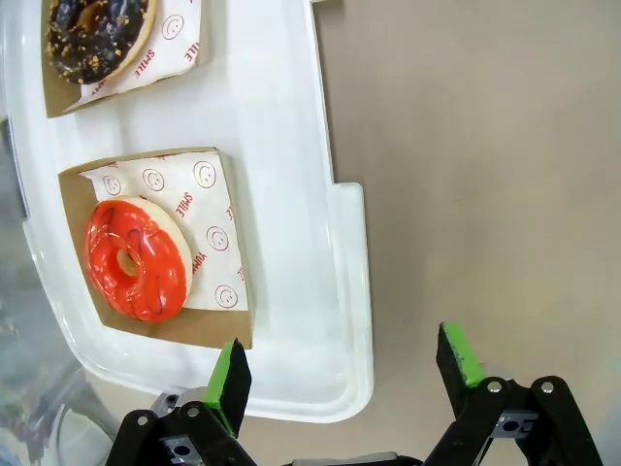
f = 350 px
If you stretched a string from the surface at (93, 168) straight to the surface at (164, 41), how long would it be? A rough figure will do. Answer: 0.10m
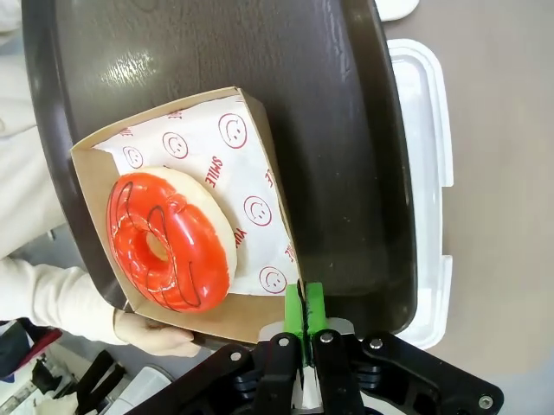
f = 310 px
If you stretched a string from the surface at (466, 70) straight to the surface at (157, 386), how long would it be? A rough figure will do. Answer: 3.13m
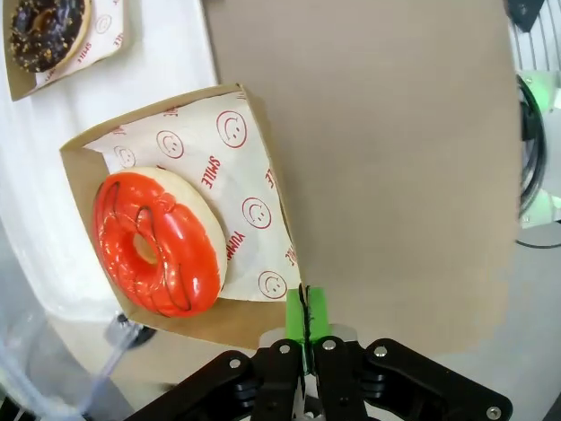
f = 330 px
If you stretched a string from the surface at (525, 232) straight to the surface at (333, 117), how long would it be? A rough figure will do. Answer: 0.40m
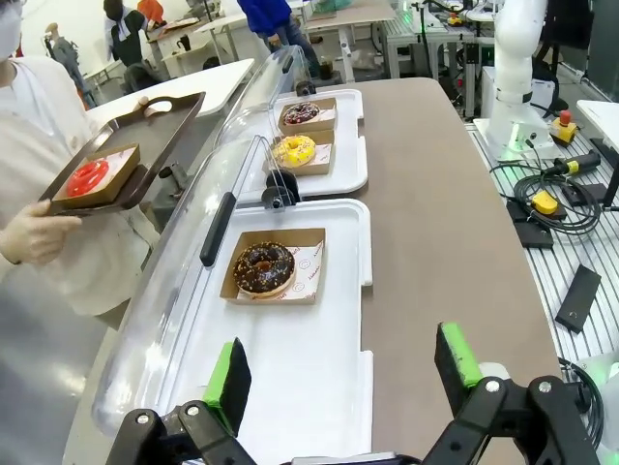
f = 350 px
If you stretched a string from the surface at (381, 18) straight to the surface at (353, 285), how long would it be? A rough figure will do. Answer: 2.09m
